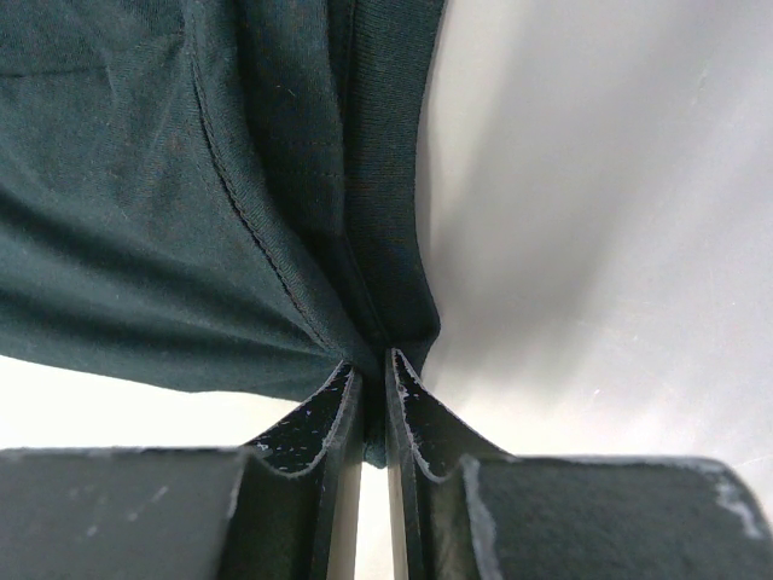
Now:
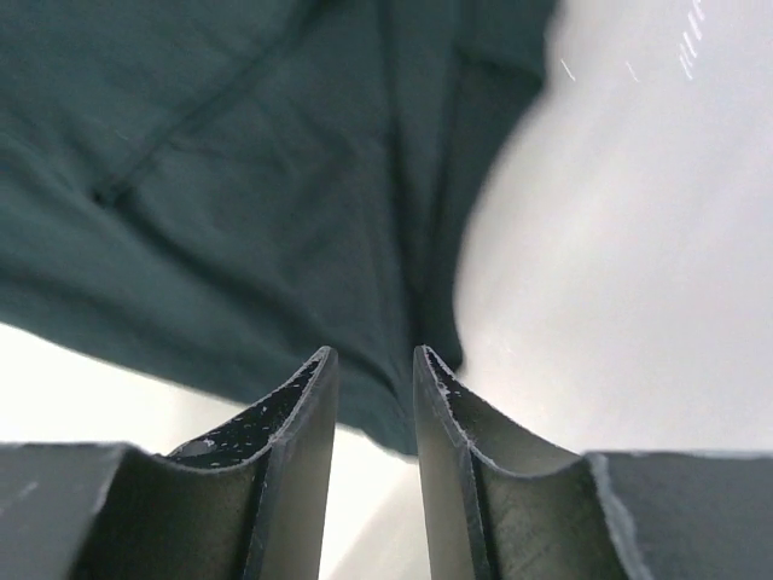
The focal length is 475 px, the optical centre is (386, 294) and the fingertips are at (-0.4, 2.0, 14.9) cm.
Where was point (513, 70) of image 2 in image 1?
out of view
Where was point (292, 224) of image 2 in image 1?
[131, 168]
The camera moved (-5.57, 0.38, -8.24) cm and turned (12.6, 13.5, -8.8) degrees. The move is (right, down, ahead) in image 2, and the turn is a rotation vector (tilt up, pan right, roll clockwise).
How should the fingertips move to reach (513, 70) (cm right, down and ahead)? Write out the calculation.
Match in image 1: out of view, so can't triangulate
Depth ≈ 18.0 cm
Right of the camera = (x − centre x) × depth / focal length = (513 − 386) × 18.0 / 475 = 4.8 cm
Down from the camera = (y − centre y) × depth / focal length = (70 − 294) × 18.0 / 475 = -8.5 cm
From the fingertips = (right, down, depth) − fingertips = (4.8, -8.5, 18.0) − (-0.4, 2.0, 14.9) = (5.2, -10.5, 3.1) cm
Between the fingers? no
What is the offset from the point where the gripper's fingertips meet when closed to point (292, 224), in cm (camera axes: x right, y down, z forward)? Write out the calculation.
Match in image 1: (131, 168)
Lens distortion: small
With the camera's turn undone = (131, 168) rotated by (-12.6, -13.5, 8.8) degrees = (-1, 213)
Shift in x = -1 − 292 = -293 px
Pixels from centre = -1 − 386 = -387 px
Depth = (focal length × move right − pixels from centre × move ahead) / shift = (475 × (-5.57) − (-387) × (-8.24)) / (-293) = (-2645.75 − 3188.88) / (-293) = -5834.63 / (-293) = 19.9 cm
Right of the camera = (x − centre x) × depth / focal length = (292 − 386) × 19.9 / 475 = -3.9 cm
Down from the camera = (y − centre y) × depth / focal length = (224 − 294) × 19.9 / 475 = -2.9 cm
From the fingertips = (right, down, depth) − fingertips = (-3.9, -2.9, 19.9) − (-0.4, 2.0, 14.9) = (-3.5, -4.9, 5.0) cm
Between the fingers? no
